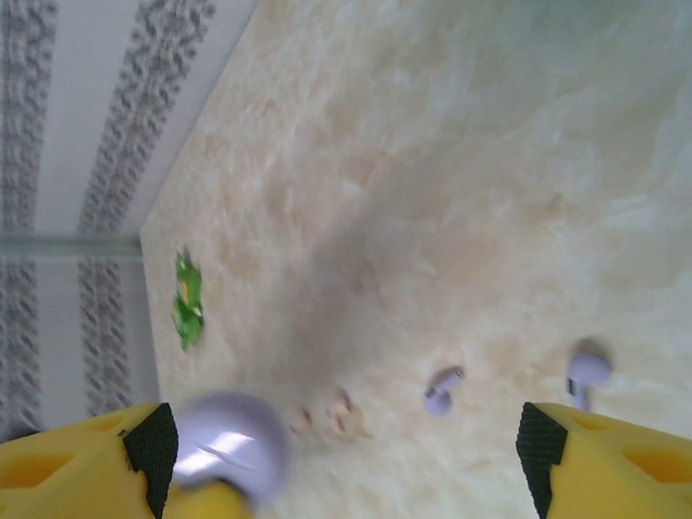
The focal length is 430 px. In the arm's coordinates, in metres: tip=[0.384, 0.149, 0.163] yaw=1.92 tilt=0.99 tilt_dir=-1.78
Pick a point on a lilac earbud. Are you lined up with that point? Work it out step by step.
Lilac earbud: pixel (587, 370)
Where the gripper would land, going straight down: (619, 345)
Offset right in the picture ~ -0.008 m
Offset up in the picture ~ -0.011 m
Picture right, in the arm's axes = (cos(yaw), sin(yaw)) = (cos(1.92), sin(1.92)) = (-0.342, 0.940)
Picture up, in the arm's axes = (-sin(yaw), cos(yaw)) = (-0.940, -0.342)
Move = offset right * picture right + offset up * picture up = -0.008 * (-0.342, 0.940) + (-0.011) * (-0.940, -0.342) = (0.013, -0.004) m
New position = tip + move = (0.384, 0.149) + (0.013, -0.004) = (0.397, 0.145) m
Distance to move = sqrt(0.013**2 + (-0.004)**2) = 0.014 m
Lined up (within 0.02 m)? 0.014 < 0.02, so yes
